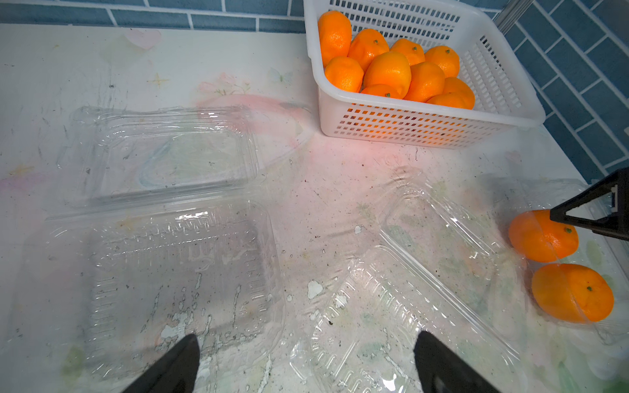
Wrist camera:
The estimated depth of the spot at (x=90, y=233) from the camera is 24.6 centimeters.
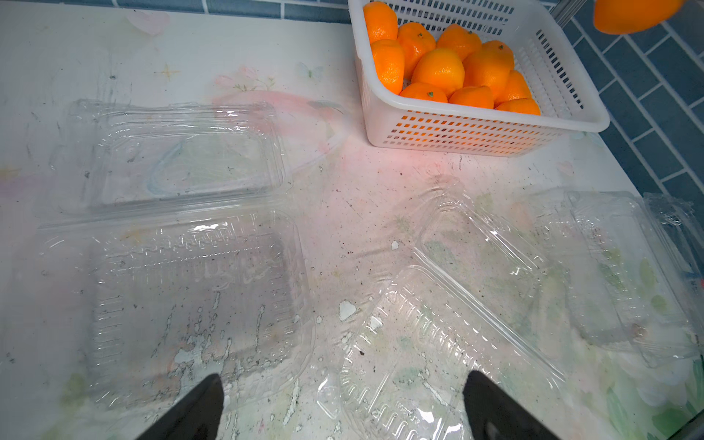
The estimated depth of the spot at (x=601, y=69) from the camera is 52.8 centimeters.
